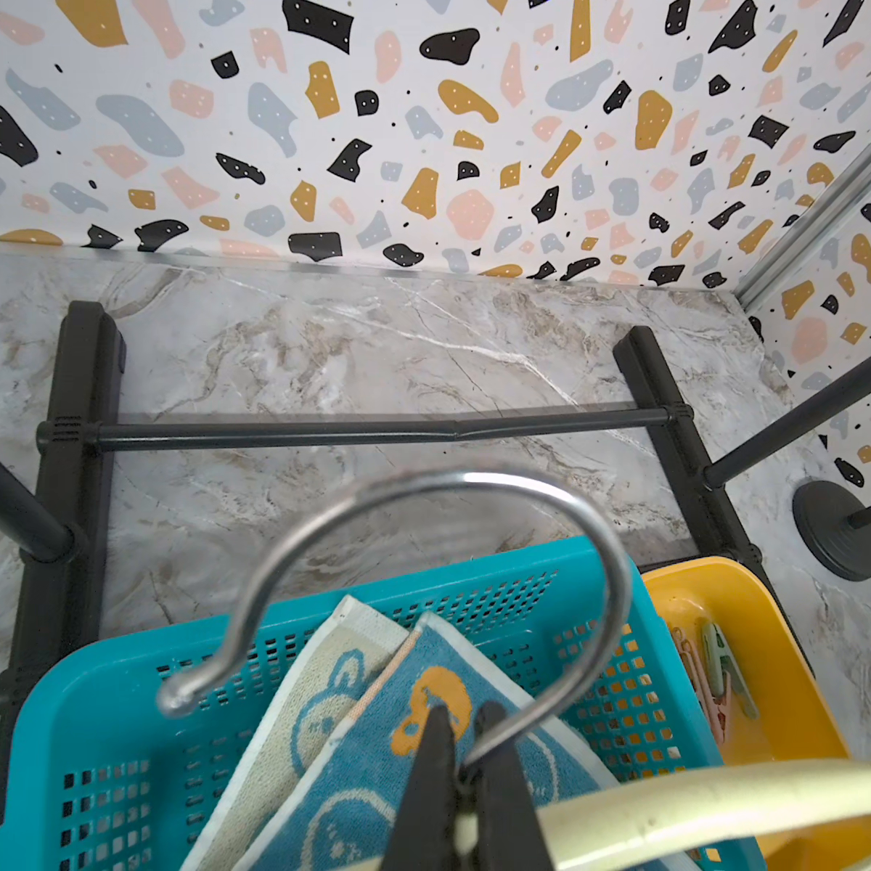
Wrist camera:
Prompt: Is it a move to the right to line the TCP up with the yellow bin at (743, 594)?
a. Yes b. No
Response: a

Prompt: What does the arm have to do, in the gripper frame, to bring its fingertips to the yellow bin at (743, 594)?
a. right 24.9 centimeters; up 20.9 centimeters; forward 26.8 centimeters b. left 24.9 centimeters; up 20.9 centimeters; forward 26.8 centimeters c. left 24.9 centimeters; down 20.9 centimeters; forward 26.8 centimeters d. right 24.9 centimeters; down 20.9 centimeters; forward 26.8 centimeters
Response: d

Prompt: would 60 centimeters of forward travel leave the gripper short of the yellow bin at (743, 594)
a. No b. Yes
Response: a

